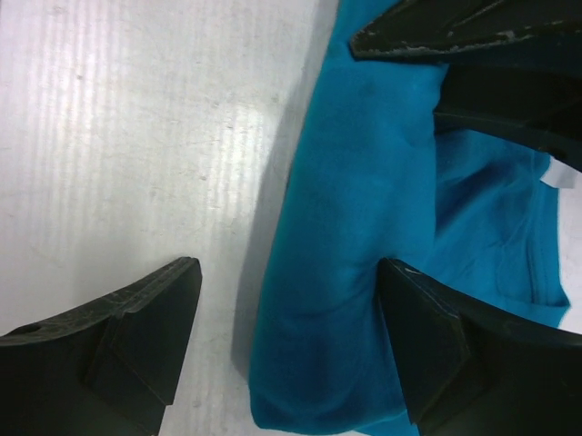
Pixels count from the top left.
viewer distance to point (156, 396) - 10.3 cm
viewer distance to point (514, 34) - 11.1 cm
camera depth of point (559, 253) - 23.4 cm
point (202, 190) depth (from camera) - 15.3 cm
point (442, 94) distance from viewpoint - 14.9 cm
point (260, 39) distance from viewpoint - 16.0 cm
point (227, 338) distance from lens - 16.0 cm
Euclidean distance point (202, 190) to point (559, 253) - 23.4 cm
